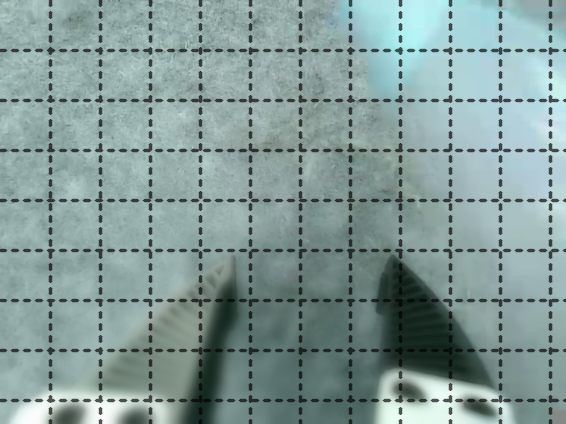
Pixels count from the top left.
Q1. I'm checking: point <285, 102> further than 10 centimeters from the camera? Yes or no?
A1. Yes

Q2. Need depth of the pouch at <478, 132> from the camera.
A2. Around 20.0 centimeters.

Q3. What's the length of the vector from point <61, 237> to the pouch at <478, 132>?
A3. Estimated: 20.0 centimeters.

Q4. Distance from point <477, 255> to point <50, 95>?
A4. That's roughly 21.5 centimeters.

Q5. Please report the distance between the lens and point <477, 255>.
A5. That's 17.4 centimeters.

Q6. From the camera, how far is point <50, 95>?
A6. Roughly 19.9 centimeters.

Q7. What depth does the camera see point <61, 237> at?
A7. Depth: 17.0 centimeters.

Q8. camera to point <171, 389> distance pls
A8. Roughly 7.9 centimeters.

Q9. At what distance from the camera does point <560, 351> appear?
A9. That's 16.0 centimeters.

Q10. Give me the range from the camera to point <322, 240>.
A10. Somewhere near 17.4 centimeters.

